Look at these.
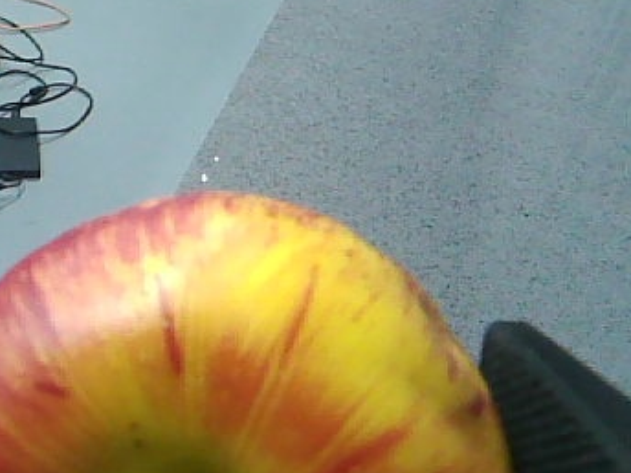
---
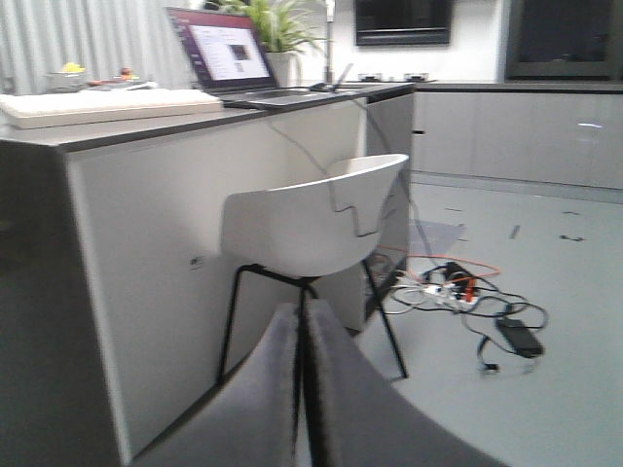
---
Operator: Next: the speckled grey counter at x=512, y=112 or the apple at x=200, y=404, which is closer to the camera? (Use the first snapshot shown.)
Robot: The apple.
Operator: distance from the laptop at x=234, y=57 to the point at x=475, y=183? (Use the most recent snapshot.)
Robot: 3.113 m.
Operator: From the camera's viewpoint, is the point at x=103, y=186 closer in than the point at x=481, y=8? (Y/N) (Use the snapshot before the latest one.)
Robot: N.
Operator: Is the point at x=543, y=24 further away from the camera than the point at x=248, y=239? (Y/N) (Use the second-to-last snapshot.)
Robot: Y.
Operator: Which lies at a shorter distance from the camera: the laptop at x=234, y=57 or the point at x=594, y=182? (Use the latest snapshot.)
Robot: The laptop at x=234, y=57.
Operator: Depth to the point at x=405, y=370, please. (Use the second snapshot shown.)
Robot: 1.663 m.
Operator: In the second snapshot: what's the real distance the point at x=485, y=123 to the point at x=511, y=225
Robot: 1.039 m.
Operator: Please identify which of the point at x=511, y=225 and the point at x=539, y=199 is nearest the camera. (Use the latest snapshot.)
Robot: The point at x=511, y=225.
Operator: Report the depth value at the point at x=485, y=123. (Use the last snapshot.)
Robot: 3.781 m.
